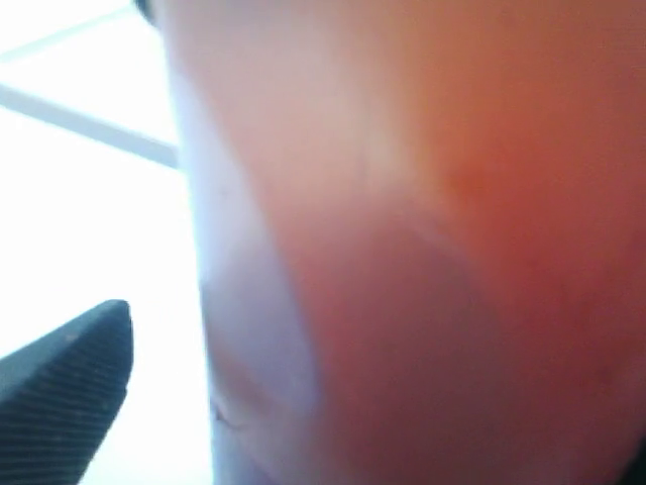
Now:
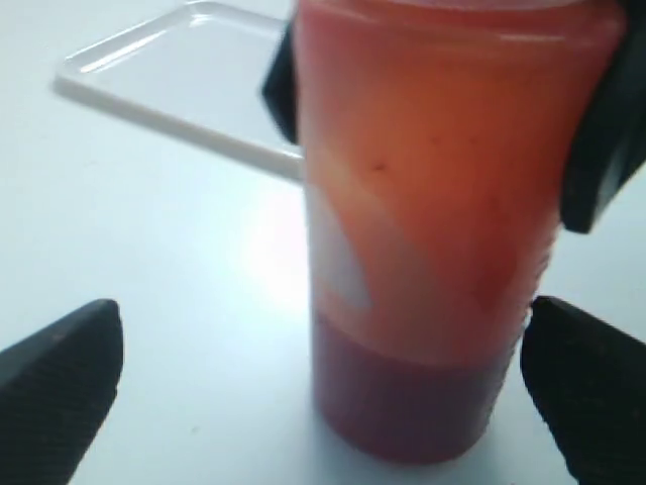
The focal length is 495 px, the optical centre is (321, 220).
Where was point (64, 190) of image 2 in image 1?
out of view
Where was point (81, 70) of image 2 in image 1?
out of view
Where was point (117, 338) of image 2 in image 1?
on the gripper
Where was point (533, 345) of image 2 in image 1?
on the gripper
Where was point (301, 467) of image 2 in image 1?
out of view
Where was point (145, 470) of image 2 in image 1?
out of view
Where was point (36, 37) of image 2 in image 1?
out of view
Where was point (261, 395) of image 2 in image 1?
out of view
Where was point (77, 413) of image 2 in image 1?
on the gripper
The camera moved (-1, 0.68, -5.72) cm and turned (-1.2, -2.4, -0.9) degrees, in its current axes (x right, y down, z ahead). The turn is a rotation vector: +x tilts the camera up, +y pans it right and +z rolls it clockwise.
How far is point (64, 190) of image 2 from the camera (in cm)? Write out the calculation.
Match in image 1: out of view, so can't triangulate
Depth ≈ 27.9 cm
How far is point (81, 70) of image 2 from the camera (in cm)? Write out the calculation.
Match in image 1: out of view, so can't triangulate
Depth ≈ 37.7 cm
